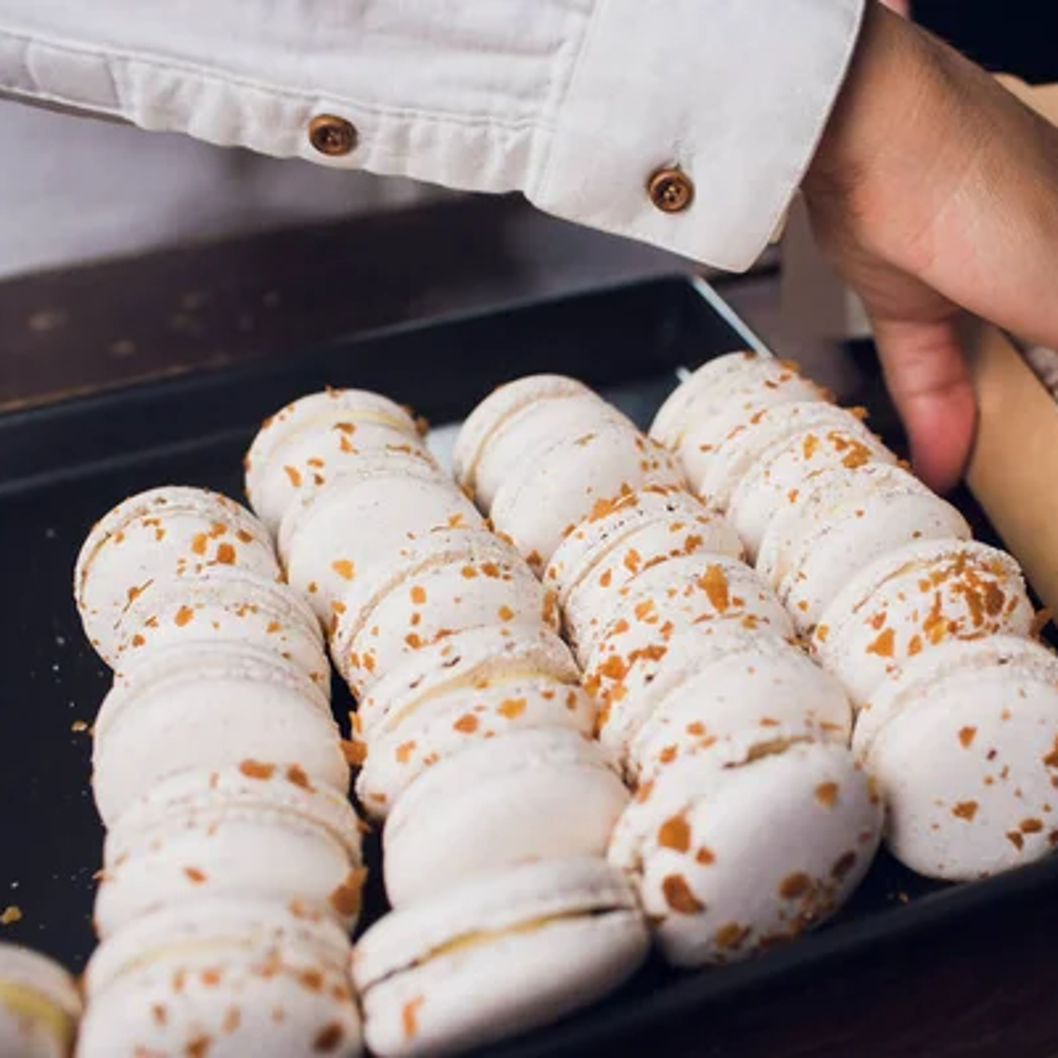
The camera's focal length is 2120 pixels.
Prompt: What's the camera depth reading for the macaron at (x=234, y=845)?
[1] 8.5 inches [2] 28.2 inches [3] 4.7 inches [4] 15.5 inches
Response: 4

Prompt: If you measured from the camera, how much farther would pixel (x=59, y=607) be than pixel (x=485, y=731)?
[1] 0.9 inches [2] 2.2 inches [3] 1.4 inches [4] 3.3 inches
Response: 4

Prompt: Which object lies further away from the lens, the macaron shell at (x=212, y=736) or pixel (x=435, y=242)?
[1] the macaron shell at (x=212, y=736) [2] pixel (x=435, y=242)
Response: 2

Prompt: distance camera pixel (x=220, y=718)
[1] 16.3 inches [2] 9.3 inches [3] 5.3 inches [4] 3.0 inches
Response: 1

